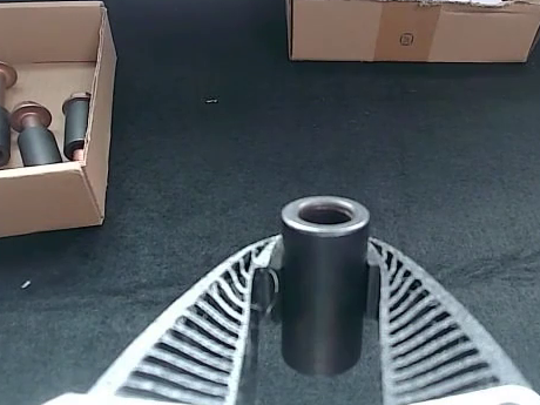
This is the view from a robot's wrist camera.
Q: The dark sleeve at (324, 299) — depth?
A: ~4.8 inches
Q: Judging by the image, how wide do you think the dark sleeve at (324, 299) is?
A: ~0.8 inches
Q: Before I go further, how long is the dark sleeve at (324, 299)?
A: ~1.7 inches
